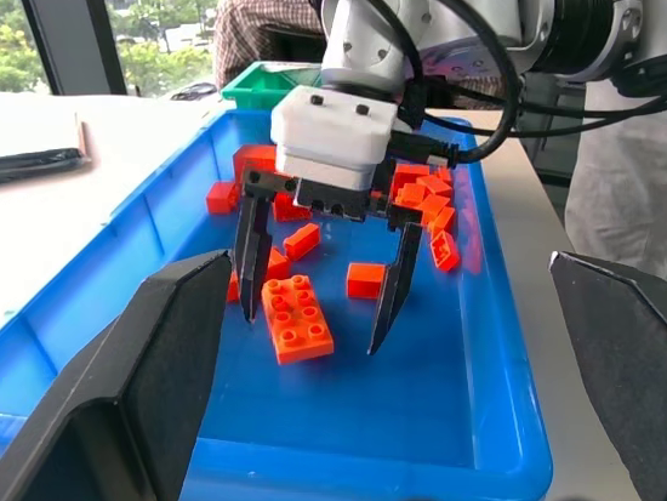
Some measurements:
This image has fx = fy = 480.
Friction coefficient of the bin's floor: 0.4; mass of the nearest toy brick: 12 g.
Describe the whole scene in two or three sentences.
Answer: A robot arm with a two-fingered black gripper reaches into a large blue bin on a table, above scattered orange-red toy bricks. Dark gripper fingers frame the left and right edges of the view. In the background are a green container, a window with greenery outside, and parts of people's clothing.
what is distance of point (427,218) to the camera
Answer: Looks like 369 mm.
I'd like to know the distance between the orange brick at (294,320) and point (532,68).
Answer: I get 197 mm.
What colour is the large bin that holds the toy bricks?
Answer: Blue
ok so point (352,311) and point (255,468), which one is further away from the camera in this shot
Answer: Point (352,311) is farther.
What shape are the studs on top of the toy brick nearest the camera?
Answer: Round
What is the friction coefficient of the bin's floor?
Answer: 0.4
